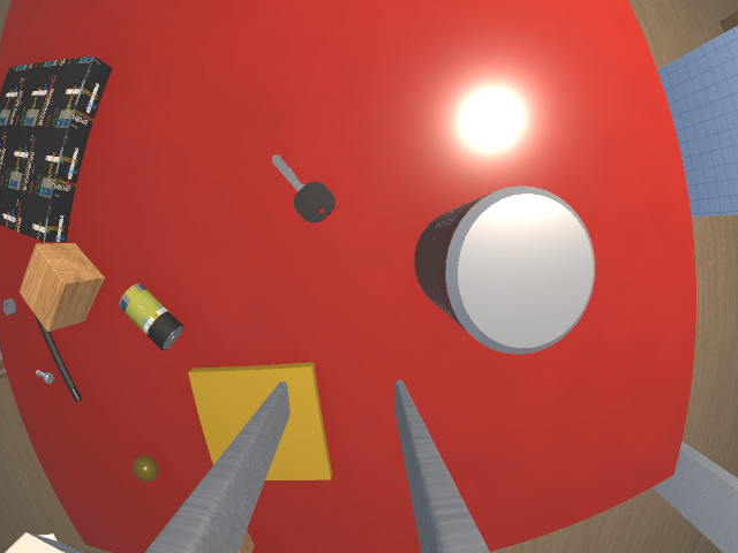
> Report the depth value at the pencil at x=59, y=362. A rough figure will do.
0.25 m
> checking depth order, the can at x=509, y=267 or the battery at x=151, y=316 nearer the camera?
The can
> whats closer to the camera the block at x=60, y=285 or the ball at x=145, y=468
The block
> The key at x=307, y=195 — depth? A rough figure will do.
0.24 m
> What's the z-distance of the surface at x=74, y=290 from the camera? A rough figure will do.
0.22 m
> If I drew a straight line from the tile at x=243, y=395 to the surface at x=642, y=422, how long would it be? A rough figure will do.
0.37 m
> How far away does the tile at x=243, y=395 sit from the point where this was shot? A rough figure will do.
0.25 m
